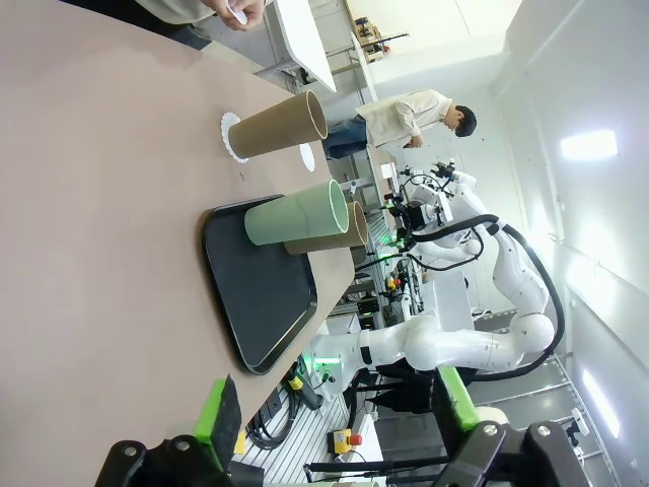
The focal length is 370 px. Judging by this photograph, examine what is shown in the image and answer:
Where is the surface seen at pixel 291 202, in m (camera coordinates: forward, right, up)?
(0.568, -0.046, 0.067)

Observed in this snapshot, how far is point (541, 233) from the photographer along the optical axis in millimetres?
4224

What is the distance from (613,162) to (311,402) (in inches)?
114.82

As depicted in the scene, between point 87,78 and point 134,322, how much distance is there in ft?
0.91

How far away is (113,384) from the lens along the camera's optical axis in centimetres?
30.0

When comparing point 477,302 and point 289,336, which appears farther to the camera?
point 477,302

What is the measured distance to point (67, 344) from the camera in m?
0.26

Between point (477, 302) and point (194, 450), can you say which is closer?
point (194, 450)

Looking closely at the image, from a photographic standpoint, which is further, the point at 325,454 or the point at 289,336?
the point at 325,454

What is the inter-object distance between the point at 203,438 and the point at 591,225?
3.78 m

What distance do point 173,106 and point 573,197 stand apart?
383.9 centimetres

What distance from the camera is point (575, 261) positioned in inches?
129.09

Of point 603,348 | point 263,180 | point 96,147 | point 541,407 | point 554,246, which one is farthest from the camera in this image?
point 554,246

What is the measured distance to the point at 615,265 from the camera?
8.087 feet

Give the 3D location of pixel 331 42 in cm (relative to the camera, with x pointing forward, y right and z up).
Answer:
(378.4, 11.0, 233.3)

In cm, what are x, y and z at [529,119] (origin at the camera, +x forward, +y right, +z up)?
(377.4, 251.4, 152.9)

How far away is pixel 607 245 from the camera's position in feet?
8.41

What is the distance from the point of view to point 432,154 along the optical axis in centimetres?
511.2

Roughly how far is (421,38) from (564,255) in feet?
10.79

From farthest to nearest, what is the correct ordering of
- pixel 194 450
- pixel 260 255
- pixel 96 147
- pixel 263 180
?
1. pixel 263 180
2. pixel 260 255
3. pixel 96 147
4. pixel 194 450

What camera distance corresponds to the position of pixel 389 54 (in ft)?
14.33

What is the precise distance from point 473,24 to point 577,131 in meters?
2.39

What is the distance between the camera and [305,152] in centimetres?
98.2
